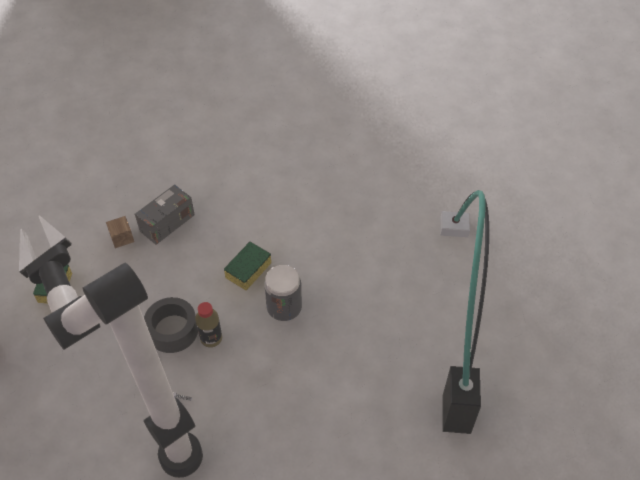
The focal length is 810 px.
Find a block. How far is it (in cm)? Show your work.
Position in the image: (120, 231)
Endpoints: (116, 219), (124, 244)
Size in the image = √((124 - 116)² + (244 - 219)²) = 26 px
Actual size ≈ 6.0 cm
Distance from the camera = focal length · actual size / size in the image = 810 · 6.0 / 26 = 186.9 cm
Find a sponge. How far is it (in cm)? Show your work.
Position in the image: (247, 265)
Endpoints: (232, 282), (262, 249)
Size in the image = √((262 - 232)² + (282 - 249)²) = 45 px
Actual size ≈ 10.2 cm
Distance from the camera = focal length · actual size / size in the image = 810 · 10.2 / 45 = 183.6 cm
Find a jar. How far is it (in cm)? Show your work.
Position in the image: (283, 293)
Endpoints: (265, 294), (301, 291)
Size in the image = √((301 - 265)² + (294 - 291)²) = 36 px
Actual size ≈ 7.5 cm
Distance from the camera = focal length · actual size / size in the image = 810 · 7.5 / 36 = 168.8 cm
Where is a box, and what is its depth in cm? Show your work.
Position in the image: (165, 214)
Endpoints: (141, 232), (189, 196)
Size in the image = √((189 - 141)² + (232 - 196)²) = 60 px
Actual size ≈ 13.8 cm
Distance from the camera = focal length · actual size / size in the image = 810 · 13.8 / 60 = 186.3 cm
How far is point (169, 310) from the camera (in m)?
1.75
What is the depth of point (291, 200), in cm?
196.1
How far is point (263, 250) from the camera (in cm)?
182.5
